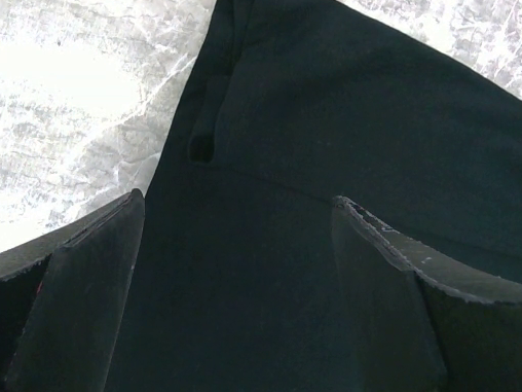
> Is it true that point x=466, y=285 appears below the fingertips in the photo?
yes
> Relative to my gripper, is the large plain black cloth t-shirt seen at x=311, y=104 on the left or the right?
right
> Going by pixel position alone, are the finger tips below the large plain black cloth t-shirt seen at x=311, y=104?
yes
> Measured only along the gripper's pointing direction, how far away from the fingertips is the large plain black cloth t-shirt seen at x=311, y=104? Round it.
about 13 cm
